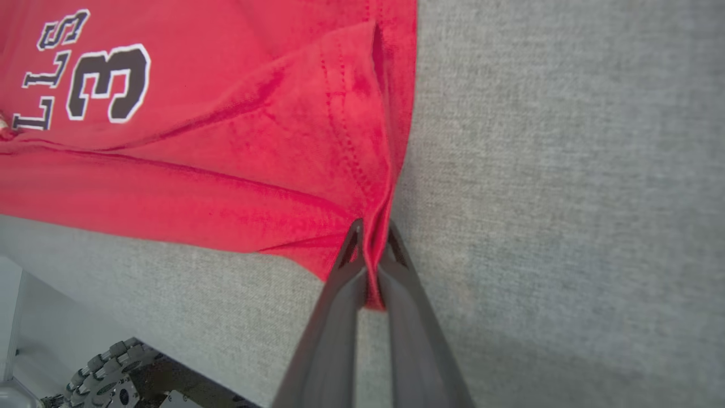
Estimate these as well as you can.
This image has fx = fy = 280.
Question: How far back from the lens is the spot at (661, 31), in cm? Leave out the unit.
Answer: 6.2

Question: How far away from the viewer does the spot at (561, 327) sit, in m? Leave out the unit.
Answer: 0.070

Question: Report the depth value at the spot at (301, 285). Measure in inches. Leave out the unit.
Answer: 3.9

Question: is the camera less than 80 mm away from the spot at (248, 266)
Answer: no

